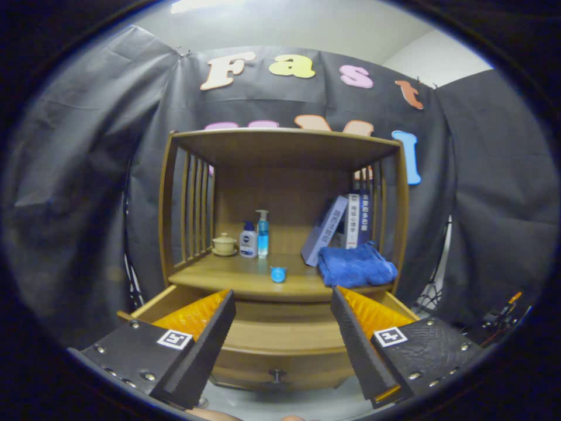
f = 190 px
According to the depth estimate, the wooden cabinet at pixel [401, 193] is 15.1 inches from the camera.
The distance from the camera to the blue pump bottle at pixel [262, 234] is 26.1 inches.
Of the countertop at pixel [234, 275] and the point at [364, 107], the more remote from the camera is the point at [364, 107].
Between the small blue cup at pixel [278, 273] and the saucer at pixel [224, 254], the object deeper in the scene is the saucer.
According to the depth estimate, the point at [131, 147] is 23.2 inches from the camera.
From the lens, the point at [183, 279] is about 15.3 inches away.
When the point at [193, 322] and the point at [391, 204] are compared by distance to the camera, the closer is the point at [193, 322].
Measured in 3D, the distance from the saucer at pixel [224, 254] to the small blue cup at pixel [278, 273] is 11.0 inches.
